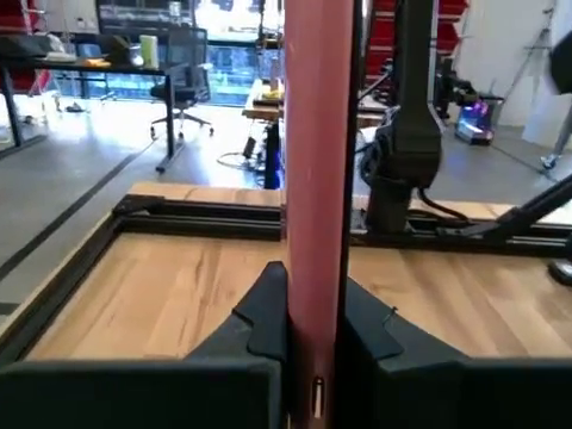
Question: camera to the thin pink-backed phone at (316, 179) distance pls
In inches, please.
Answer: Roughly 2.6 inches.

Question: camera to point (5, 293) distance pls
In inches, please.
Answer: Roughly 62.1 inches.

Question: camera to point (147, 162) distance pls
In inches, please.
Answer: Roughly 124.5 inches.

Question: camera to point (101, 254) distance pls
In inches, please.
Answer: Roughly 17.9 inches.

